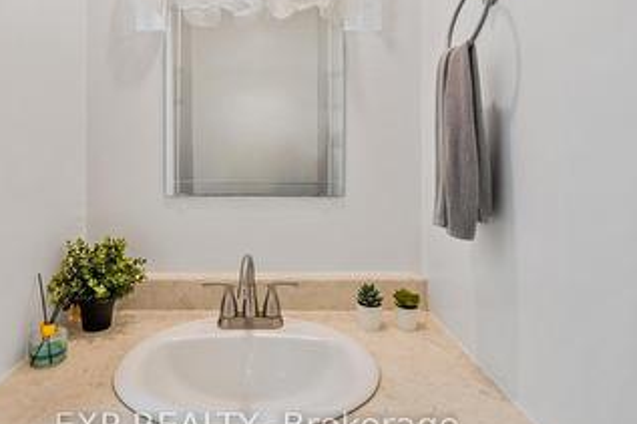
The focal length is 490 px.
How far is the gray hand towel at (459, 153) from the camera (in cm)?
93.4
